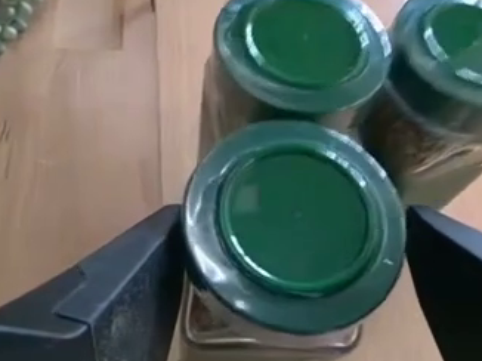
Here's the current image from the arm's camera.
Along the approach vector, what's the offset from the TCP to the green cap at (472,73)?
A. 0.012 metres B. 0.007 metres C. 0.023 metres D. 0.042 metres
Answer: C. 0.023 metres
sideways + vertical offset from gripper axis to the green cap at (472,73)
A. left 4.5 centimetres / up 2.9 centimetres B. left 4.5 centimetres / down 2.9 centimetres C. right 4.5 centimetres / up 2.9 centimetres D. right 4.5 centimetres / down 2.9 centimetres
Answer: C. right 4.5 centimetres / up 2.9 centimetres
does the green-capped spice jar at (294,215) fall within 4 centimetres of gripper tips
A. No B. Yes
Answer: B. Yes
